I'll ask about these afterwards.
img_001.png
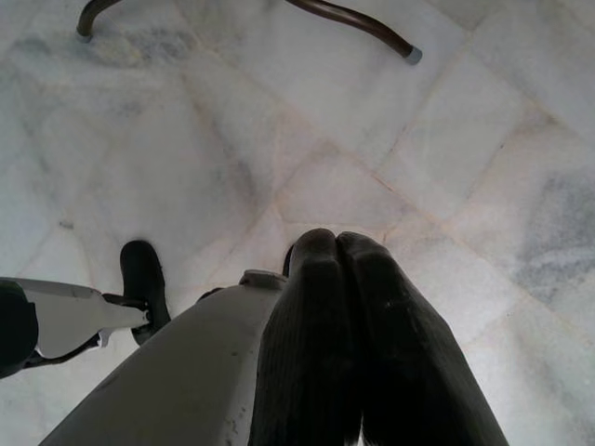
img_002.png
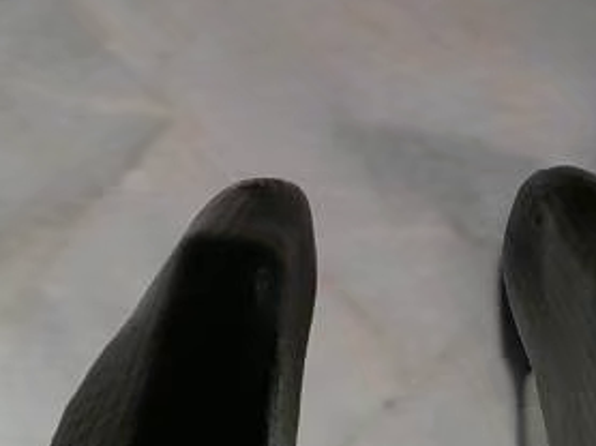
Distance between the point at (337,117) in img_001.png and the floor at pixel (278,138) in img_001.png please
They're about 109 mm apart.
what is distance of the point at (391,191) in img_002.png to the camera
657 mm, roughly.
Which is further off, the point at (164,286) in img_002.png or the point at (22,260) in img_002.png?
The point at (22,260) in img_002.png is more distant.
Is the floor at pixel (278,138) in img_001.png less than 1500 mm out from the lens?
yes
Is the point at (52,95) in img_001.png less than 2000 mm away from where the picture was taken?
yes
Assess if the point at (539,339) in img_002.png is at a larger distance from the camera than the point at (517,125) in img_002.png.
no
